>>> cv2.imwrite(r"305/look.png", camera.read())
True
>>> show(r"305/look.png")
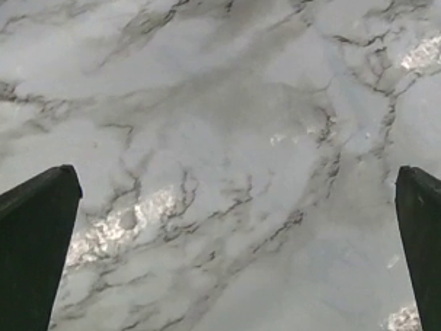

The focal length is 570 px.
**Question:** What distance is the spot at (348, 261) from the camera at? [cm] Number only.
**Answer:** 28.3

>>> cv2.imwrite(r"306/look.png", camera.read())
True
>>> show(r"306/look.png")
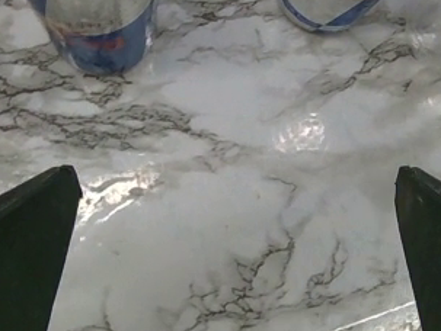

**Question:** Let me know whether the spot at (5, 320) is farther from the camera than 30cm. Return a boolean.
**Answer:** False

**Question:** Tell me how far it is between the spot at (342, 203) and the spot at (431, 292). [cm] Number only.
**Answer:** 17.0

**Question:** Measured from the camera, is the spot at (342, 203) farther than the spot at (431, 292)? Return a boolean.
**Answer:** True

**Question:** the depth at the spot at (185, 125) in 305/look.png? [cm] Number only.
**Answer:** 29.1

